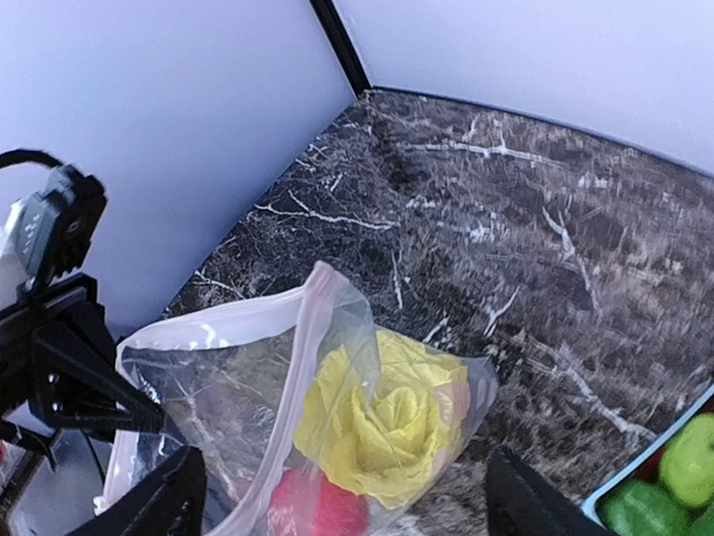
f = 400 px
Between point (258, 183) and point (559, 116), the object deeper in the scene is point (258, 183).
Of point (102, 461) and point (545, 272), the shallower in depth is point (545, 272).
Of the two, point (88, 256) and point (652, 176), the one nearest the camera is point (652, 176).
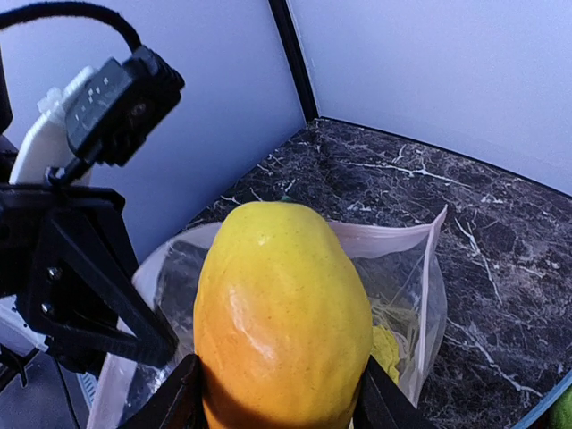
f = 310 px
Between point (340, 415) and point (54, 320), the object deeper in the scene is point (54, 320).
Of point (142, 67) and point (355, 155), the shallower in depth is point (142, 67).
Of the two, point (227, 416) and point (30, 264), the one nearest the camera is point (227, 416).
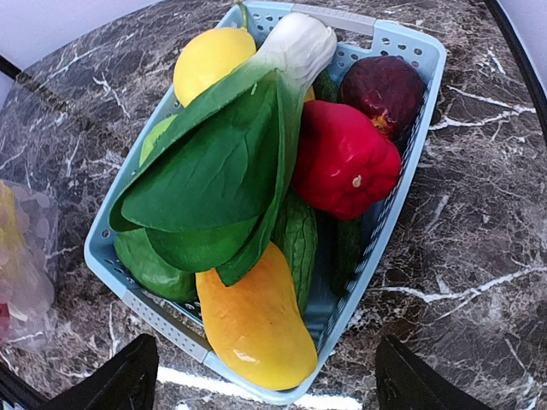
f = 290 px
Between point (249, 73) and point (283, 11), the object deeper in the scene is point (283, 11).
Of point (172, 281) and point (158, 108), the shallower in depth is point (172, 281).
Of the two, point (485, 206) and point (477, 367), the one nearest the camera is point (477, 367).
